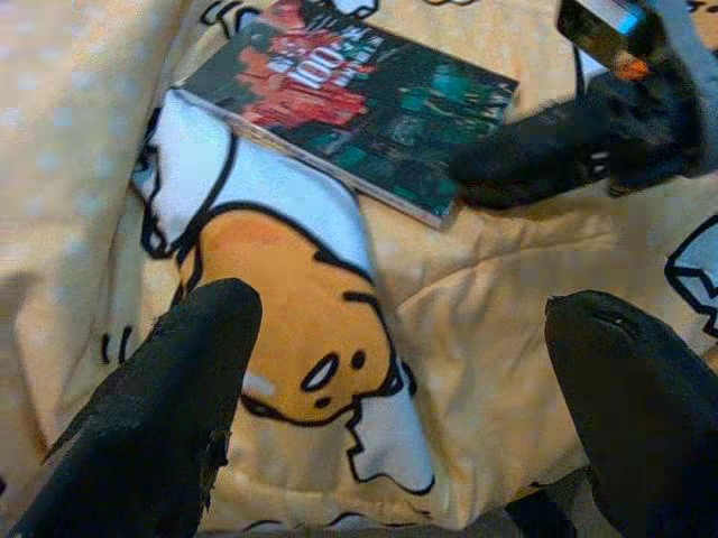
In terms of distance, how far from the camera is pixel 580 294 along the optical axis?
95mm

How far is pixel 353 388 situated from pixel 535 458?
0.555 feet

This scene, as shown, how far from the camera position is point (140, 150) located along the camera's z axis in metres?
0.289

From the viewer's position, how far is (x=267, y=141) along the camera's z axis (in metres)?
0.288

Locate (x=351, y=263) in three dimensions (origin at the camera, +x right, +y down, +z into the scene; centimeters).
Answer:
(-0.7, -0.4, 25.7)

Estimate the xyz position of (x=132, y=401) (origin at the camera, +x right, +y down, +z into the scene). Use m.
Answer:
(-0.030, 0.017, 0.061)

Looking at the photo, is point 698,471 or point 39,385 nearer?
point 698,471

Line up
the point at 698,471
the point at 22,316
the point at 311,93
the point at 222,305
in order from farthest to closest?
1. the point at 311,93
2. the point at 22,316
3. the point at 222,305
4. the point at 698,471

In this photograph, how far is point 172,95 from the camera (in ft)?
0.994

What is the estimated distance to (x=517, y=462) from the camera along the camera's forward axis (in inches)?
13.48

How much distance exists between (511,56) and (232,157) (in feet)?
0.751

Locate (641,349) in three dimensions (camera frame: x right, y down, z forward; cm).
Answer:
(4.5, 1.2, 7.5)

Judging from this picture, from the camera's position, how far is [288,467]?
0.300 m

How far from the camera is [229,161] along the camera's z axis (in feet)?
0.907

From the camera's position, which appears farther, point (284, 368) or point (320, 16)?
point (320, 16)

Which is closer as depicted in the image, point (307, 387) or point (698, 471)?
point (698, 471)

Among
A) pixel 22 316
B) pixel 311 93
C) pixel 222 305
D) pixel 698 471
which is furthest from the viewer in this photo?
pixel 311 93

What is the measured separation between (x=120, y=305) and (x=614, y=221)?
1.009ft

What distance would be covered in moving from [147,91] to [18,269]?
13.0 centimetres

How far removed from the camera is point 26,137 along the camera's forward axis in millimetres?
246

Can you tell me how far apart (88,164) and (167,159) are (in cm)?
4.3

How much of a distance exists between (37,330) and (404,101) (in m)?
0.260

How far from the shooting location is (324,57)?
334 millimetres
